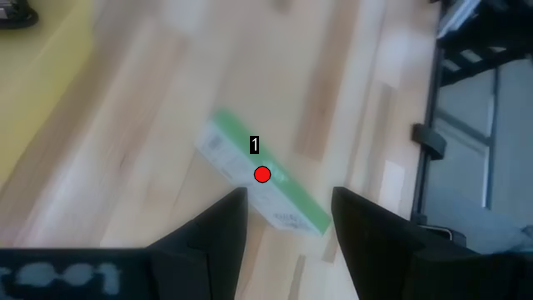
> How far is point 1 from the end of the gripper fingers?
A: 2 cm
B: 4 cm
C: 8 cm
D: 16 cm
C
